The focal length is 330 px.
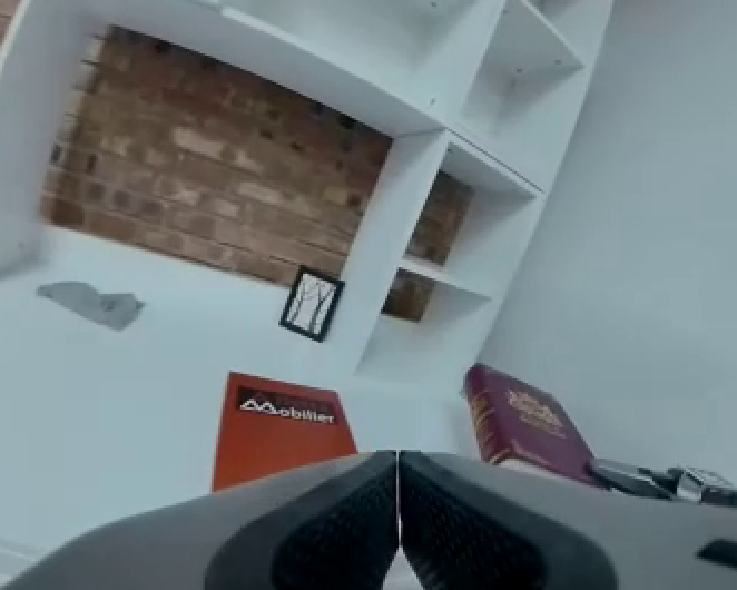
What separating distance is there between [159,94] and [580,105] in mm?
942

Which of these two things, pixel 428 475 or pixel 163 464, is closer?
pixel 428 475

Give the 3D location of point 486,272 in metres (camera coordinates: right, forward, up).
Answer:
(0.276, 0.759, 0.052)

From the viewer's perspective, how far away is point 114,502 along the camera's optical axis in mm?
248

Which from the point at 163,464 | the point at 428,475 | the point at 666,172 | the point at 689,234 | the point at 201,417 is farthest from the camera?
the point at 666,172

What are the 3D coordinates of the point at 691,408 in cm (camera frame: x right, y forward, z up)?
(70.6, 53.8, -25.6)

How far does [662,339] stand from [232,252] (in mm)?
1061

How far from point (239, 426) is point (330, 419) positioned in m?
0.128

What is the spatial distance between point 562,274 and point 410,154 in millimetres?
623

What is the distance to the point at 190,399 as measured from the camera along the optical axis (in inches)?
16.90

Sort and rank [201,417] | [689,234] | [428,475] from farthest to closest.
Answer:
[689,234] > [201,417] > [428,475]

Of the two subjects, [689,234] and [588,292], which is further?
[588,292]

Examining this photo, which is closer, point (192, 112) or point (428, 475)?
point (428, 475)

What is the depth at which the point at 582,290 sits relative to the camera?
86.1 centimetres

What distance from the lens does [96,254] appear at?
60.5cm

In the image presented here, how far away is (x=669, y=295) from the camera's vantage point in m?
0.642

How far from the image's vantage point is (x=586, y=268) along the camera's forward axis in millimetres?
862

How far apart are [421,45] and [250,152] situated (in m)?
0.477

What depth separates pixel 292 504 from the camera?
0.241ft

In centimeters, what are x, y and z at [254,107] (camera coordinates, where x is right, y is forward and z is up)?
(-26.2, 69.3, 42.4)

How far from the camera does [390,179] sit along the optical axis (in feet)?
2.305

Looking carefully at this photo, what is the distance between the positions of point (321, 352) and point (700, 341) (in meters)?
0.862

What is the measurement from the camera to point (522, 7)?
510mm
